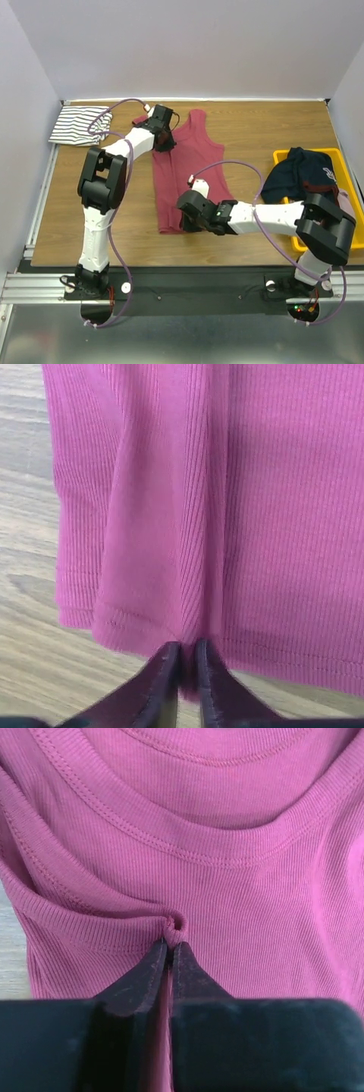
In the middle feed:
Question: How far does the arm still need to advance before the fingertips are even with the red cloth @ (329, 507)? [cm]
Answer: Approx. 3.8 cm

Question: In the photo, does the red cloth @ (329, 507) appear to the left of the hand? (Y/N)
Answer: N

